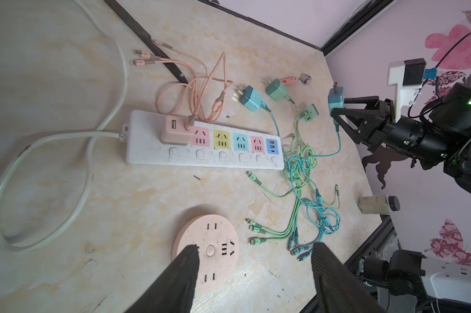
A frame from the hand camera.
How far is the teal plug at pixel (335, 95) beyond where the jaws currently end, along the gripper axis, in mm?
Approximately 311 mm.
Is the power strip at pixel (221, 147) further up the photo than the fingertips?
Yep.
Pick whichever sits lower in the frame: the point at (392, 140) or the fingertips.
The fingertips.
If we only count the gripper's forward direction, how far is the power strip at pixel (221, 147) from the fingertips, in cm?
Approximately 24.1 cm.
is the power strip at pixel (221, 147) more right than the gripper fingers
Nope.
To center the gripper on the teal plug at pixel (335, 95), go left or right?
Right.
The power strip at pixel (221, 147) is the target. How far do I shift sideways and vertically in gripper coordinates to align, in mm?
58 mm to the left; 54 mm down.
